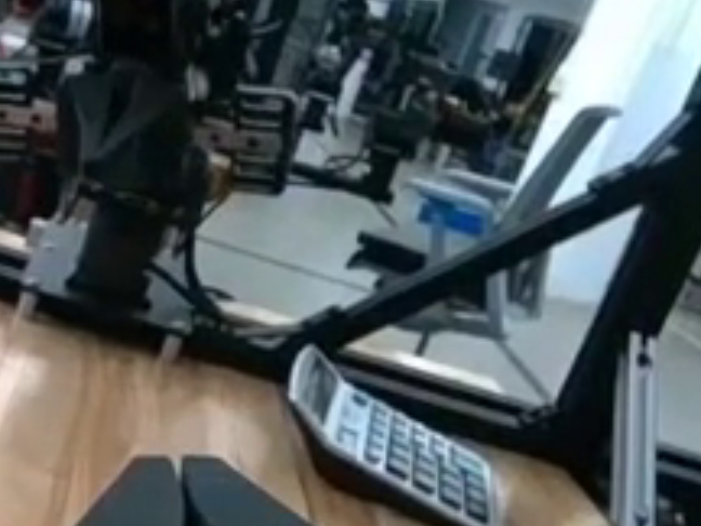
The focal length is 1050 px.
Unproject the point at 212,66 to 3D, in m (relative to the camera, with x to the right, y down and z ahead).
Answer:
(-0.084, -0.117, 0.634)

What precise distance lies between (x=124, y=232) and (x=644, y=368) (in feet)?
1.262

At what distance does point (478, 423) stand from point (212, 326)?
0.213m

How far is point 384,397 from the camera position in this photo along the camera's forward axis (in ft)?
2.623

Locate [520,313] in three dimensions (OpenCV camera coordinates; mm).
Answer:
(469, 151, 3260)

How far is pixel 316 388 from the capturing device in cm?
68.5

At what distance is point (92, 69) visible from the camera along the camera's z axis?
24.50 inches

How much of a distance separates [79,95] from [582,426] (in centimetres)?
44.8

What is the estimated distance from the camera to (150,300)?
757 mm

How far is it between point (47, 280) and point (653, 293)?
16.93 inches

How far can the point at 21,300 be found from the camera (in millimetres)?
728

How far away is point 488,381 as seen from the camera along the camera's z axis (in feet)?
2.993

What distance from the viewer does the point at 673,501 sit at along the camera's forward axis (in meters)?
0.850

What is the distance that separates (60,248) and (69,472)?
298 millimetres

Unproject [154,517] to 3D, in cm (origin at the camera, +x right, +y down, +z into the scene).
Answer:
(-1.6, 2.1, 8.6)

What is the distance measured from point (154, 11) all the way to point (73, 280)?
0.229 metres

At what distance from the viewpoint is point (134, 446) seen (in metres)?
0.585

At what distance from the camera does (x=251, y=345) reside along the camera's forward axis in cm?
76.6
